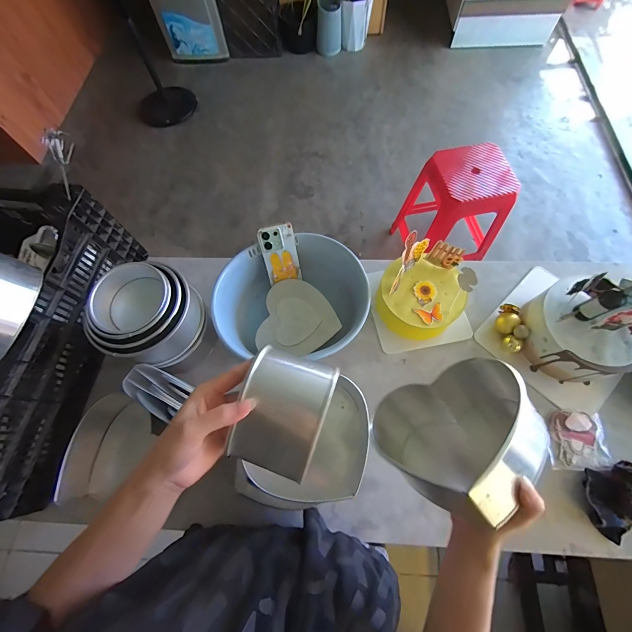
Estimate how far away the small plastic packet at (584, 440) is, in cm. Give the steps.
Opposite edges: (549, 415), (611, 465)
Real span ≈ 15.3 cm
Span in pixels = √((611 - 549)² + (465 - 415)²) = 80 px
Focal length ≈ 300 px
Distance = focal length × real span / span in pixels = 300 × 15.3 / 80 = 57.4 cm
